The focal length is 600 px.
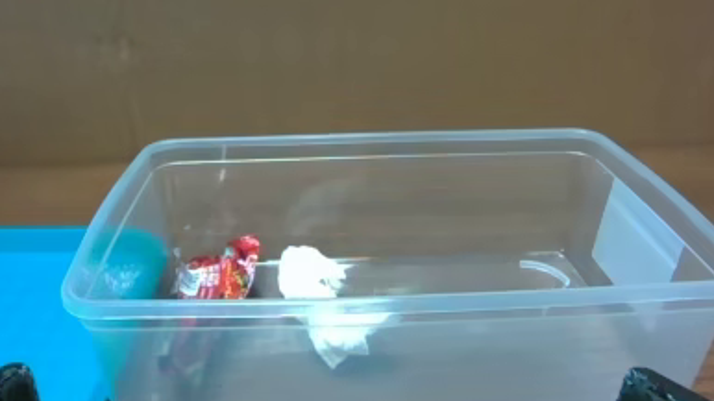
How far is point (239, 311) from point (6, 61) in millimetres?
457

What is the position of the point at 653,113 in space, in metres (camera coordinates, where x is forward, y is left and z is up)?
(0.640, -0.309, 0.091)

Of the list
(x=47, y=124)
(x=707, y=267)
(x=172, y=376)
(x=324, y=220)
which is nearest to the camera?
(x=172, y=376)

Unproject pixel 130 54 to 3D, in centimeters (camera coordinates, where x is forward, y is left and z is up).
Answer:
(56.3, 21.9, 14.1)

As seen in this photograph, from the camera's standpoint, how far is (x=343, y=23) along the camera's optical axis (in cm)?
56.6

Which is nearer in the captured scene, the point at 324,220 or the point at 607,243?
the point at 607,243

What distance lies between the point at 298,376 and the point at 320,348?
21 millimetres

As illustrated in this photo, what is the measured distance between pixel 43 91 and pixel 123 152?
9.7 cm

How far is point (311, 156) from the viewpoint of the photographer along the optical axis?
1.363ft

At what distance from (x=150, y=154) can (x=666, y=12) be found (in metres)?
0.502

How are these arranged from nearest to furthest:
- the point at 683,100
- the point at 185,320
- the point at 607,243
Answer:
the point at 185,320, the point at 607,243, the point at 683,100

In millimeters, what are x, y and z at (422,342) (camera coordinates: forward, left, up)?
(269, -28, -63)

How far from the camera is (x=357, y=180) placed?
426mm

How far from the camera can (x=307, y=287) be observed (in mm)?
382

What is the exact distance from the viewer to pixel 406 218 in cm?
44.2

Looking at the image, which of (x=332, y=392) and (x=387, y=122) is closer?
(x=332, y=392)

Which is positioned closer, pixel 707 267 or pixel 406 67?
pixel 707 267

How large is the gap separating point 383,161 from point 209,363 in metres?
0.200

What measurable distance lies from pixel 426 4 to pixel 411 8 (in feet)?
0.047

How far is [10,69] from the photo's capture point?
22.02 inches

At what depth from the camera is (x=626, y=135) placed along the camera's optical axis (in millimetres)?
650

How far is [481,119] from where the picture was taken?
627 mm

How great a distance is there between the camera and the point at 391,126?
62.3 centimetres
